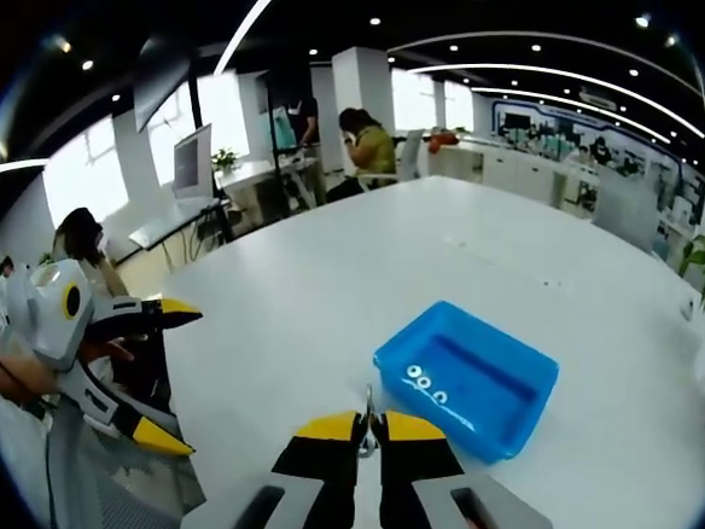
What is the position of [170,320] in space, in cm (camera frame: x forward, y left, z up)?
(20.5, 18.4, -5.1)

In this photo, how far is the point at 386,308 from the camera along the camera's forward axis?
372 millimetres

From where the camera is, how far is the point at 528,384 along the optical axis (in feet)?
0.693

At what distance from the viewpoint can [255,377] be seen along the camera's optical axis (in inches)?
11.15

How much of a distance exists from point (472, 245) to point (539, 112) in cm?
635.5

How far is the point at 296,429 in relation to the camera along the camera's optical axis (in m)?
0.222

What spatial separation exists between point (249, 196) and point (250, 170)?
0.611 m

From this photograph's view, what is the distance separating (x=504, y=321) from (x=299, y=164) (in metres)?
2.088

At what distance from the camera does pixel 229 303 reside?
42.4cm

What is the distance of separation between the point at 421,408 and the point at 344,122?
188.9 cm

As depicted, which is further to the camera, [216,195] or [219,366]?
[216,195]

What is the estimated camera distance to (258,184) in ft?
8.450

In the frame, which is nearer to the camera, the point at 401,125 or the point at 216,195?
the point at 216,195

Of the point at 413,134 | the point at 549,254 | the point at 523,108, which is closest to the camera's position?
the point at 549,254

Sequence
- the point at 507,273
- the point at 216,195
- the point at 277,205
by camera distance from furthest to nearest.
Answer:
the point at 277,205
the point at 216,195
the point at 507,273

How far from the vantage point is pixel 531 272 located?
408 mm

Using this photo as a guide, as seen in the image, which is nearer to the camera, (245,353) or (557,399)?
(557,399)

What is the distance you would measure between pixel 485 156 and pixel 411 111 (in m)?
3.400

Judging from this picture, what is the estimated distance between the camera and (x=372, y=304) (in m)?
0.382

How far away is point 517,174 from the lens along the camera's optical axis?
79.31 inches

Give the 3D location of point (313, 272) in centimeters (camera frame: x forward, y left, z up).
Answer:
(47.8, 7.4, -1.4)

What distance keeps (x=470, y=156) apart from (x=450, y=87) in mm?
3398

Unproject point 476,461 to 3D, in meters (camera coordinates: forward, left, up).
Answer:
(0.165, -0.114, -0.183)
